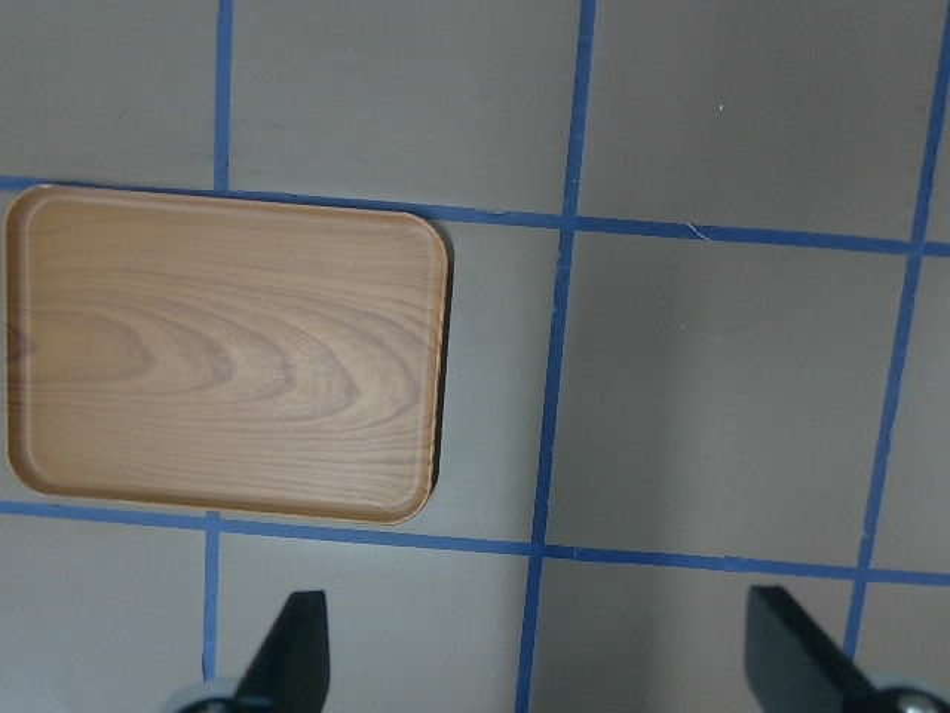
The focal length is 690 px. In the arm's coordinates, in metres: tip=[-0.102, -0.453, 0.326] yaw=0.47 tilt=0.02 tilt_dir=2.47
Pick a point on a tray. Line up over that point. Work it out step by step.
Tray: at (215, 352)
Spot straight below the gripper: (504, 395)
Error right in the picture: about -0.209 m
Error up in the picture: about 0.035 m
Picture right, in the arm's axes = (cos(yaw), sin(yaw)) = (cos(0.47), sin(0.47)) = (0.892, 0.453)
Picture up, in the arm's axes = (-sin(yaw), cos(yaw)) = (-0.453, 0.892)
Move = error right * picture right + error up * picture up = -0.209 * (0.892, 0.453) + 0.035 * (-0.453, 0.892) = (-0.202, -0.063) m
New position = tip + move = (-0.102, -0.453) + (-0.202, -0.063) = (-0.304, -0.516) m
Length of the move = sqrt((-0.202)^2 + (-0.063)^2) = 0.212 m
Lined up already (within 0.02 m)? 0.212 >= 0.02, so no
